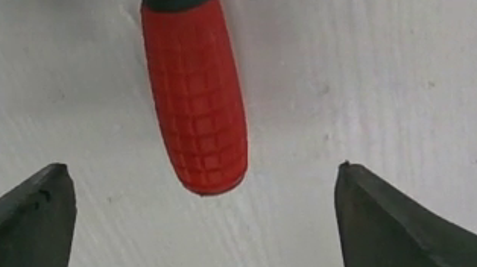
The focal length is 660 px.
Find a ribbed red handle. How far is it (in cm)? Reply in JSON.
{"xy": [186, 35], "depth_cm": 15.1}
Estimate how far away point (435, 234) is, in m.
0.101
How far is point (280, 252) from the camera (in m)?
0.227
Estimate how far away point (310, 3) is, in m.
0.168
